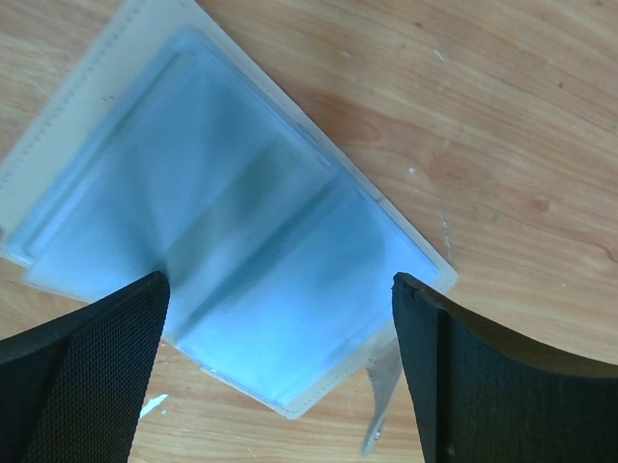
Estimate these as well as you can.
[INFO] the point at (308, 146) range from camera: 144 mm
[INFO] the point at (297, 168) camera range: 146 mm
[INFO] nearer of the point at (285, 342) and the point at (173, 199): The point at (173, 199)
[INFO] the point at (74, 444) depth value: 86 mm
